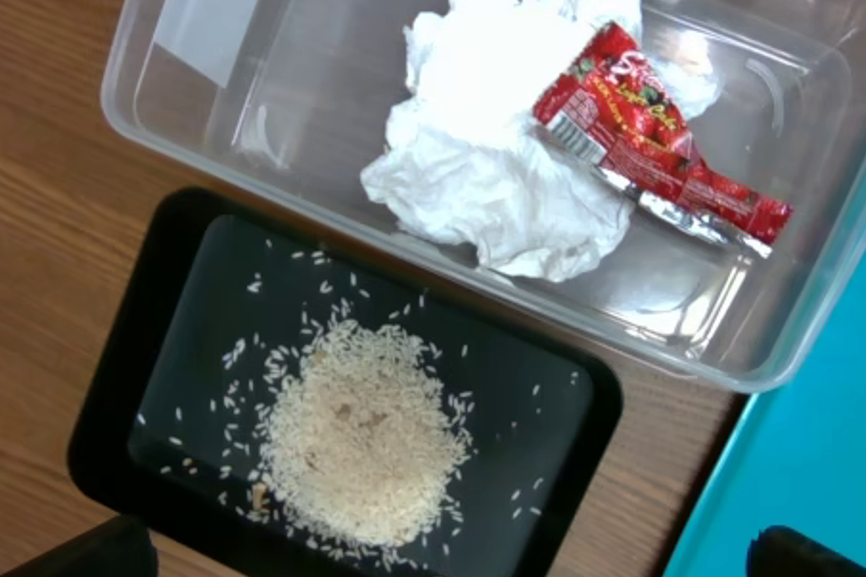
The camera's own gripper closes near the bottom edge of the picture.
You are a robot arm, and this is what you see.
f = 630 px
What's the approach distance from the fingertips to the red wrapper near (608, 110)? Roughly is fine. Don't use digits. Twenty-six centimetres
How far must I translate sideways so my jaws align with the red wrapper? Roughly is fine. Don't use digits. Eight centimetres to the right
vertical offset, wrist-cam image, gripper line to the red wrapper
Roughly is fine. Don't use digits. Three centimetres up
